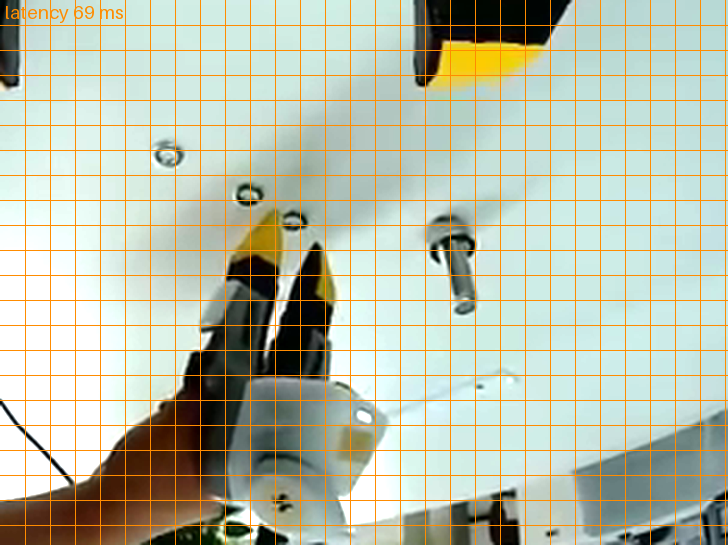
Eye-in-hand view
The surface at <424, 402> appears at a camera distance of 61.7 centimeters.
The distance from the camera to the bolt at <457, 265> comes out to 34.0 centimeters.
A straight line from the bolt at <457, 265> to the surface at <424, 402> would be 32.2 centimeters long.
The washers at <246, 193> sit 32.5 centimeters from the camera.
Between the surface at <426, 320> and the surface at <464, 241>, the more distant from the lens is the surface at <426, 320>.
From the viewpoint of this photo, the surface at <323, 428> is 21.3 centimeters away.
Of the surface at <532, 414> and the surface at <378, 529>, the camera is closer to the surface at <532, 414>.
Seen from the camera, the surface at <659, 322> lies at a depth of 50.7 centimeters.
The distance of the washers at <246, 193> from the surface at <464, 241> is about 15.3 centimeters.
